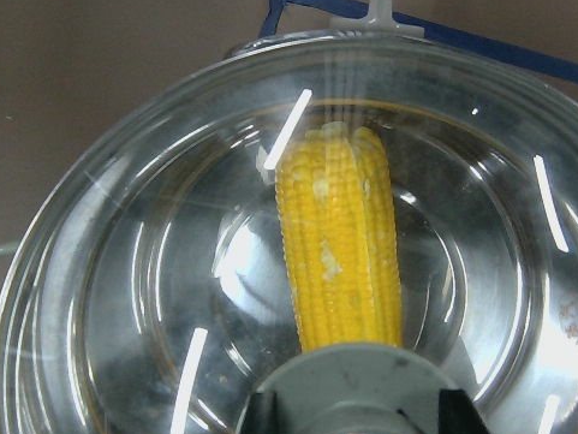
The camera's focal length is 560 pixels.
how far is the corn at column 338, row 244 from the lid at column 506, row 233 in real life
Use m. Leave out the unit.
0.081

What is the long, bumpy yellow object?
An ear of corn

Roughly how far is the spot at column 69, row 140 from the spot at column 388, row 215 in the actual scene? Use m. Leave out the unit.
0.198

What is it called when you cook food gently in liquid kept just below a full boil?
Simmering

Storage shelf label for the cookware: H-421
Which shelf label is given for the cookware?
H-421

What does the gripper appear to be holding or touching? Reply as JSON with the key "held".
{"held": "grey lid knob"}

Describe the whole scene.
A shiny metal pot is covered by a clear glass lid, with an ear of yellow corn visible inside. The lid's round grey knob is at the bottom of the view between dark gripper fingers. Bright streaks of light reflect off the glass, and a brown surface shows behind the pot.

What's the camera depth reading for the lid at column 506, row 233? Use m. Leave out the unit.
0.253

